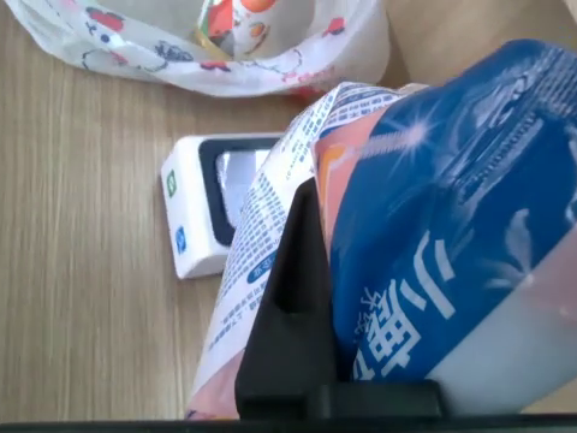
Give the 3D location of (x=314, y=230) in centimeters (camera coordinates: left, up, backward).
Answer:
(-0.6, -0.3, -9.3)

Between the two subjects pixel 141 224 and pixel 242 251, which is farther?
pixel 141 224

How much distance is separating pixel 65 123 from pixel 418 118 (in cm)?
31.5

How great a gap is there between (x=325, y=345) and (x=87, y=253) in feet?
0.835

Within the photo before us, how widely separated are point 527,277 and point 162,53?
385mm

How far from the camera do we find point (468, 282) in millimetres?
53

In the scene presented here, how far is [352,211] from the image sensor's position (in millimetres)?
68

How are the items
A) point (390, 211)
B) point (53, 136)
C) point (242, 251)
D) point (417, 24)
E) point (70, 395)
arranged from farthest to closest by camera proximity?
point (417, 24) → point (53, 136) → point (70, 395) → point (242, 251) → point (390, 211)

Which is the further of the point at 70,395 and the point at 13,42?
the point at 13,42

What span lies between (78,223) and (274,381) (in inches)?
10.35

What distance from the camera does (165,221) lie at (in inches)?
12.36

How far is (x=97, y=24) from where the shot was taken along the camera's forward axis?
0.283 m

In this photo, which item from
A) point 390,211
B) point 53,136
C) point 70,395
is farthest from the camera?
point 53,136

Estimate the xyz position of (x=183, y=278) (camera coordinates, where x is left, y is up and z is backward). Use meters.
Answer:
(0.077, -0.046, -0.294)

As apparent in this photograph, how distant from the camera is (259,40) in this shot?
378 mm

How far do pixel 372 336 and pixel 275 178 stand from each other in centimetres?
7.7

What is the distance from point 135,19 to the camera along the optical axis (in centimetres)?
37.0

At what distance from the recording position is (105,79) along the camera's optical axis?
0.335m

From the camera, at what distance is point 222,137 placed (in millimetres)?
298

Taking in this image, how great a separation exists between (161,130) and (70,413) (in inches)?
8.61

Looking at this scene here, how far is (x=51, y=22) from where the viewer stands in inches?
12.02

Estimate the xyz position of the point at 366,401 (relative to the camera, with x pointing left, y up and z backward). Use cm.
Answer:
(-1.2, -2.8, -5.9)

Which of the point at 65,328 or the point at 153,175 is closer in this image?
the point at 65,328
